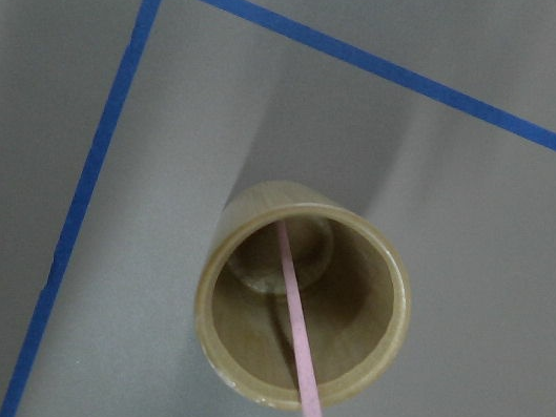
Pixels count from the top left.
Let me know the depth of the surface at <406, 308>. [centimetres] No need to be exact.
19 centimetres
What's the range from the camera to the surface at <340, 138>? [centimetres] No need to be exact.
31 centimetres
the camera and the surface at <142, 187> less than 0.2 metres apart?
no
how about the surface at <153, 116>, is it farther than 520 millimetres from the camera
no
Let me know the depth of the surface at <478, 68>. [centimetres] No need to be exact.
31 centimetres
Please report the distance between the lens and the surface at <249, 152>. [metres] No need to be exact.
0.30 metres
